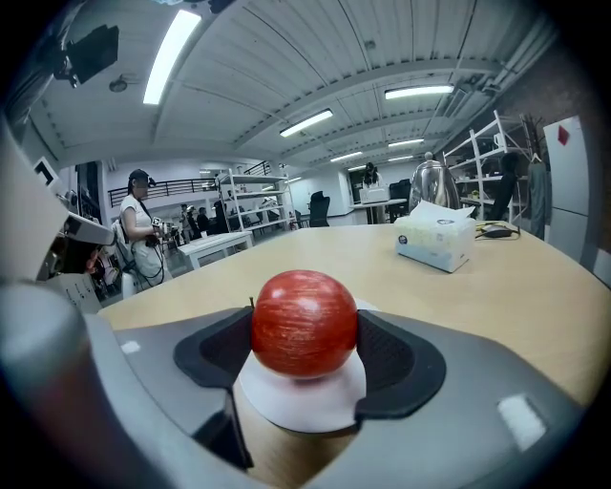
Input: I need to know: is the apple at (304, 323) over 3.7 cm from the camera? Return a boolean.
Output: True
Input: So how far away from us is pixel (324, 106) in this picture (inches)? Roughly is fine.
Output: Pixel (324, 106) sits about 89 in away.
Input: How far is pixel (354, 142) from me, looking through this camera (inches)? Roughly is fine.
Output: Depth: 165 in.
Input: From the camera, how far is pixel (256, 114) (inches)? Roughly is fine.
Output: Close to 85 in.
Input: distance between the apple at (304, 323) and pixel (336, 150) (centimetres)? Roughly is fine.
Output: My estimate is 573 cm.
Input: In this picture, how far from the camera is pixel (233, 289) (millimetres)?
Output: About 279 mm.
